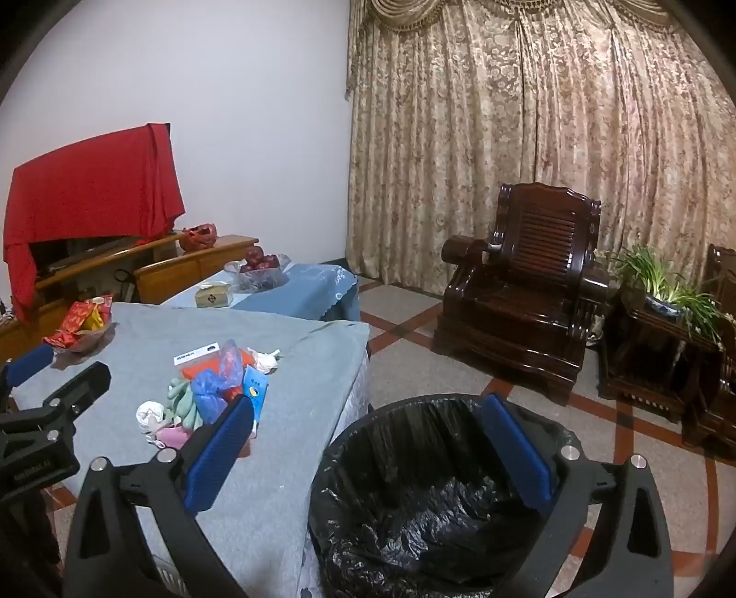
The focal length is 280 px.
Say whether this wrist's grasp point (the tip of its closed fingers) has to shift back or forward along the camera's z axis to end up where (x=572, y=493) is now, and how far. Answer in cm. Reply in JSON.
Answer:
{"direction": "back", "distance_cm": 7.7}

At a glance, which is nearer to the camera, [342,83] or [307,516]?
[307,516]

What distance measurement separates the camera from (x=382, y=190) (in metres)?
2.415

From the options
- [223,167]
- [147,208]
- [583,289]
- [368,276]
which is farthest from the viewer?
[368,276]

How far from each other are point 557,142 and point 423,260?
4.879ft

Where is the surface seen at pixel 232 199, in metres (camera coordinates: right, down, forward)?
(-1.014, -0.849, 1.817)

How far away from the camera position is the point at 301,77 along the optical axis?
180.6cm

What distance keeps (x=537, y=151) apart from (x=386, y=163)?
1335 mm

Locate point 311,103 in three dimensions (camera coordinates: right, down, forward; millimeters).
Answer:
(-511, -1896, 1996)

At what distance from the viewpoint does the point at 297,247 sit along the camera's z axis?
2.438 m

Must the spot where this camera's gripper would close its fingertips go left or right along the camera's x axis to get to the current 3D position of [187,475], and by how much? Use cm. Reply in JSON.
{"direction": "left", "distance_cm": 5.7}

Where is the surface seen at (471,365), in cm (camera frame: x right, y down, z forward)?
(54.8, 27.2, 140.5)

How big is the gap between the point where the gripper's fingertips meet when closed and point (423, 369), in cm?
131.2

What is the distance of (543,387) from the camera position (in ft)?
3.869

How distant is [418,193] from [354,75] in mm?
1533

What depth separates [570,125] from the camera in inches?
46.43

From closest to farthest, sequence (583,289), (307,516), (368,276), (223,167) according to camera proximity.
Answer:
1. (307,516)
2. (583,289)
3. (223,167)
4. (368,276)

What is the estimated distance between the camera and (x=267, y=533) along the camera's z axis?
0.225 meters

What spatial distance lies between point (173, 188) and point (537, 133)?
2.303m

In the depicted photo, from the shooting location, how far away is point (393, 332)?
5.707 ft

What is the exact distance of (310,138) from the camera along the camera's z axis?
214.3 centimetres

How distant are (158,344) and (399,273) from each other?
2179 mm

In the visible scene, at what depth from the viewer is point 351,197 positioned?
267.4 centimetres

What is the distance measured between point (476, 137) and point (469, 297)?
52.78 inches

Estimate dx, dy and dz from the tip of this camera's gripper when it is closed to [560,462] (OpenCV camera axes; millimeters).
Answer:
(61, 12, -63)

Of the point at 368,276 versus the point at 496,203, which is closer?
the point at 496,203
